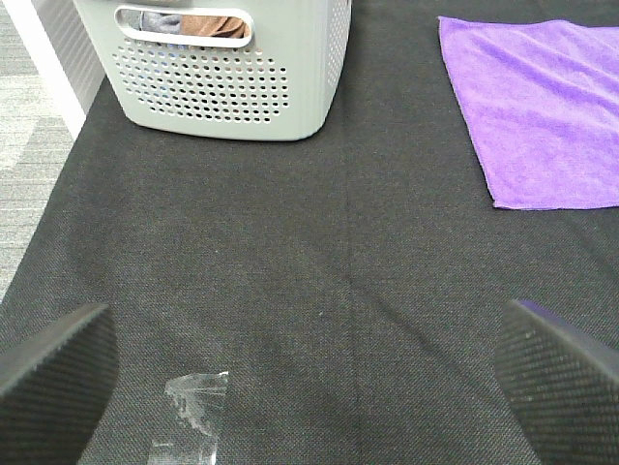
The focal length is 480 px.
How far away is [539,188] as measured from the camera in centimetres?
47.2

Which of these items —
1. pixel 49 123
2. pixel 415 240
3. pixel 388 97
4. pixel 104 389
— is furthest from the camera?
pixel 49 123

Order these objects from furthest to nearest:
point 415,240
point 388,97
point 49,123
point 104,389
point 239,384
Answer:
point 49,123, point 388,97, point 415,240, point 239,384, point 104,389

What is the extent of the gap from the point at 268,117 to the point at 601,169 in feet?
1.118

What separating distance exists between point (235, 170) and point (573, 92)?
401 millimetres

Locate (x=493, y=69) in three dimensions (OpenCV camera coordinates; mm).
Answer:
(231, -176, 597)

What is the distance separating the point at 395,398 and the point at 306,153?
0.860 feet

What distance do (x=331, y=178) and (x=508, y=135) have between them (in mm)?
203

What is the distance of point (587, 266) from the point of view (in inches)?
16.32

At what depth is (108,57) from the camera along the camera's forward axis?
448mm

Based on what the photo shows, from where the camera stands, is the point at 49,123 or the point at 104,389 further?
the point at 49,123

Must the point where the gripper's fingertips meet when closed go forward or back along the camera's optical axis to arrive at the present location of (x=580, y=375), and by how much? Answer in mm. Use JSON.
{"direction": "back", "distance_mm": 31}

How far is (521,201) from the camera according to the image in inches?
18.16

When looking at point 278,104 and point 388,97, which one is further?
point 388,97

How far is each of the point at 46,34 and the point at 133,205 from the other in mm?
208

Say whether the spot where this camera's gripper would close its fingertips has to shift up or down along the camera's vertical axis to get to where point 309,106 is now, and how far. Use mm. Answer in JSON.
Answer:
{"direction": "up", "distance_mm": 138}

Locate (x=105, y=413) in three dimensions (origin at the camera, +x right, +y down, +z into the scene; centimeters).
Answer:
(-14.2, 14.2, 34.0)

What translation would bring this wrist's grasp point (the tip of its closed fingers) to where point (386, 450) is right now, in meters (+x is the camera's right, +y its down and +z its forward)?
(0.053, 0.129, 0.203)

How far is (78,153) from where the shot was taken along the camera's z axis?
0.510 meters

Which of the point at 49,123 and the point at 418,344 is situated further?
the point at 49,123

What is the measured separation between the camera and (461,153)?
50.5 centimetres

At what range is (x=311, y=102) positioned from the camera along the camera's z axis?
480mm

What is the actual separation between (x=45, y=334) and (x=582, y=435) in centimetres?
10.6

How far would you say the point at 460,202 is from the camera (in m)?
0.462

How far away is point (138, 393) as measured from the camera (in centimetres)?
34.9

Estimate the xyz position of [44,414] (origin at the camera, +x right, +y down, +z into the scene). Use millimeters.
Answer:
(-49, 38, 90)

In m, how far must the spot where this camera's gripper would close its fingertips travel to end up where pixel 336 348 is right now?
0.260
